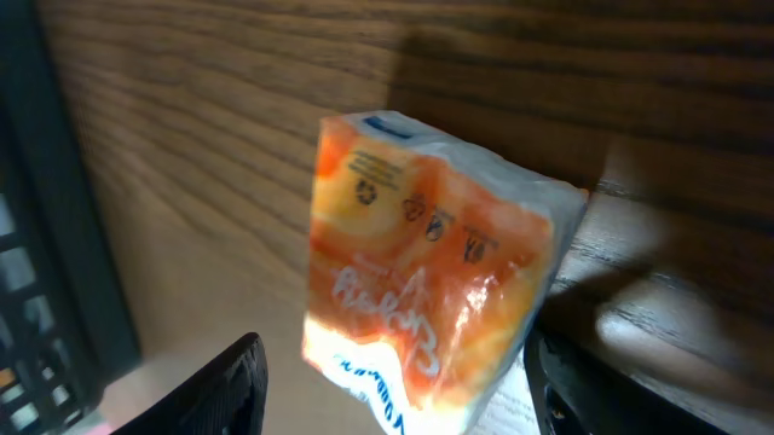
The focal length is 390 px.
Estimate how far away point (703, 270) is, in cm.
7.2
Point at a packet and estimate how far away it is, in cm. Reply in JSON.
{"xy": [442, 230], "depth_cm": 6.9}
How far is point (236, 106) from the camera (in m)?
0.145
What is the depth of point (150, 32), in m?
0.166
